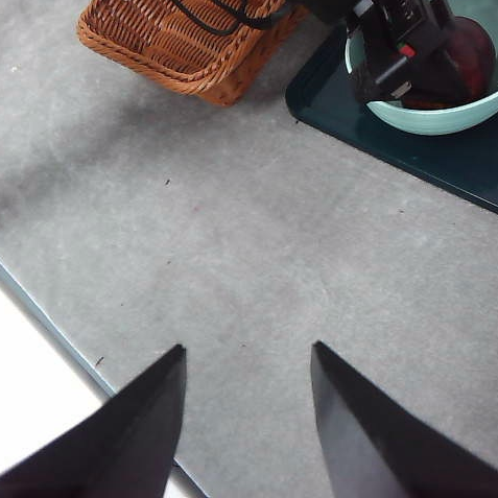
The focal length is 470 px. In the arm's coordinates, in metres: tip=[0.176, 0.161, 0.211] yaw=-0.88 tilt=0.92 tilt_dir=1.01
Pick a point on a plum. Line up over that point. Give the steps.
Plum: pixel (475, 51)
Going straight down, the gripper lands at: (366, 438)
Offset right in the picture ≈ 0.099 m
Offset up in the picture ≈ 0.213 m
Picture right, in the arm's axes = (cos(yaw), sin(yaw)) = (cos(-0.88), sin(-0.88)) = (0.637, -0.771)
Picture up, in the arm's axes = (-sin(yaw), cos(yaw)) = (0.771, 0.637)
Move = offset right * picture right + offset up * picture up = 0.099 * (0.637, -0.771) + 0.213 * (0.771, 0.637) = (0.227, 0.059) m
Goal = tip + move = (0.176, 0.161) + (0.227, 0.059) = (0.403, 0.220) m
Length of the move = sqrt(0.227^2 + 0.059^2) = 0.235 m
Lined up before moving (within 0.02 m)? 0.235 >= 0.02, so no
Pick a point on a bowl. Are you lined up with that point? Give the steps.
Bowl: pixel (452, 114)
Going straight down, the gripper lands at: (366, 438)
Offset right in the picture ≈ 0.079 m
Offset up in the picture ≈ 0.172 m
Picture right, in the arm's axes = (cos(yaw), sin(yaw)) = (cos(-0.88), sin(-0.88)) = (0.637, -0.771)
Picture up, in the arm's axes = (-sin(yaw), cos(yaw)) = (0.771, 0.637)
Move = offset right * picture right + offset up * picture up = 0.079 * (0.637, -0.771) + 0.172 * (0.771, 0.637) = (0.183, 0.049) m
Goal = tip + move = (0.176, 0.161) + (0.183, 0.049) = (0.359, 0.210) m
Length of the move = sqrt(0.183^2 + 0.049^2) = 0.189 m
Lined up (within 0.02 m)? 0.189 >= 0.02, so no
